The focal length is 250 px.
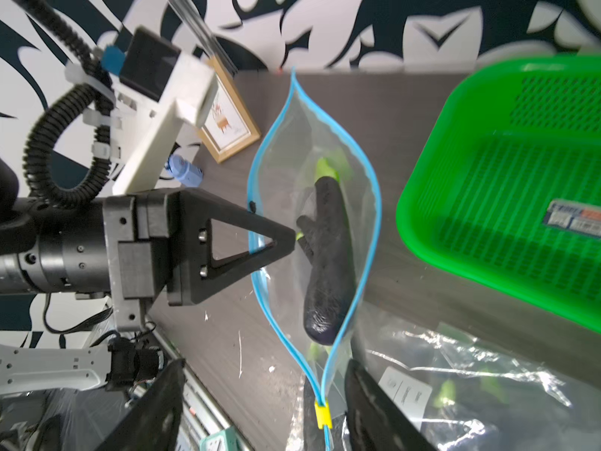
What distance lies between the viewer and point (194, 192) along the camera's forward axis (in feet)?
0.459

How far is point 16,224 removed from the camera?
0.365 ft

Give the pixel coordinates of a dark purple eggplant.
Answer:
[330,265]

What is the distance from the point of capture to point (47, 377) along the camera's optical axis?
333 mm

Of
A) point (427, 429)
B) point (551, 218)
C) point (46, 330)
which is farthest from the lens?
point (46, 330)

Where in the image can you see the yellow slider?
(322,415)

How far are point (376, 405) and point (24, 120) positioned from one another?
0.779 metres

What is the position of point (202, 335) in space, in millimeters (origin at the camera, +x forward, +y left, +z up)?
(540, 223, -229)

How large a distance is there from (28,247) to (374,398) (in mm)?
177

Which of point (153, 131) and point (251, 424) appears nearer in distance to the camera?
point (153, 131)

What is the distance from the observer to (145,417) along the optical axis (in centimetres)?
5.7

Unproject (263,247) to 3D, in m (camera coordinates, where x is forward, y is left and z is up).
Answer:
(0.171, 0.026, -0.014)

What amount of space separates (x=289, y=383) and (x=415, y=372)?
213 mm

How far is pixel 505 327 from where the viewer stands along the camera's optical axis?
350mm

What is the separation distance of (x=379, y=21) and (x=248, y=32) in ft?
1.092

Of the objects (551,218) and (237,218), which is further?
(551,218)

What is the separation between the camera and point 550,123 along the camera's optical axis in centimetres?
37.0

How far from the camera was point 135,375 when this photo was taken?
472mm

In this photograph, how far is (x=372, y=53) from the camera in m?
0.546
